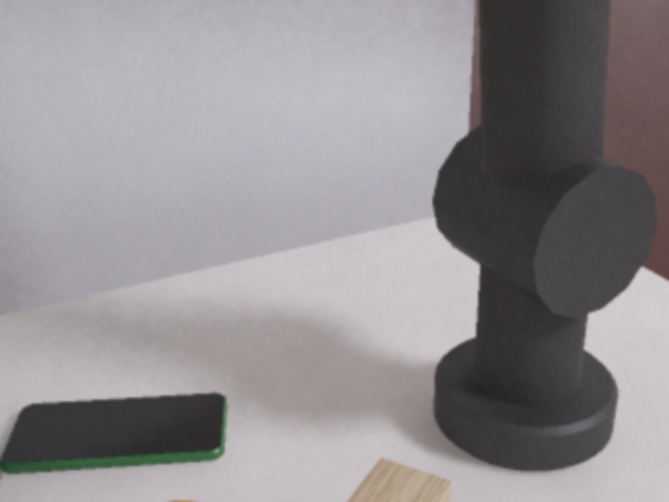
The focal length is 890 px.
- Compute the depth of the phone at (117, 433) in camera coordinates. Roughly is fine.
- 60 centimetres
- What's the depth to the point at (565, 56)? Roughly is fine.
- 47 centimetres
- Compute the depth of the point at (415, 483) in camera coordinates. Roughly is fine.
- 49 centimetres
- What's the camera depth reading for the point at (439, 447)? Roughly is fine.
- 60 centimetres
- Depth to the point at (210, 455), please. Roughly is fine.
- 58 centimetres
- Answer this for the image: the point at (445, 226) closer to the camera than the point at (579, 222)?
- no
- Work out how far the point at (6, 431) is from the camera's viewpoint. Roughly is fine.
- 62 centimetres
